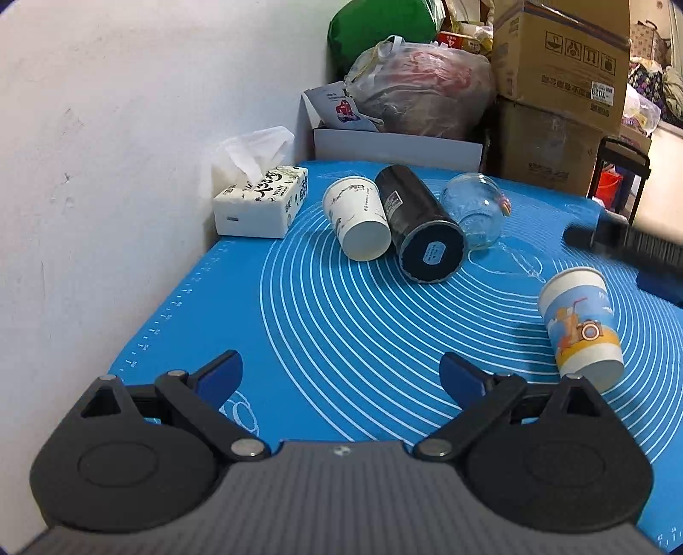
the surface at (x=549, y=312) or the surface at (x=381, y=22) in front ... the surface at (x=549, y=312)
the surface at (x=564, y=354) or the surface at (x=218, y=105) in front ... the surface at (x=564, y=354)
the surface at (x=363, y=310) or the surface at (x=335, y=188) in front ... the surface at (x=363, y=310)
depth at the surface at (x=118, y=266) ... 9 inches
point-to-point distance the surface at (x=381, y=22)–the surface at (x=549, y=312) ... 30 inches
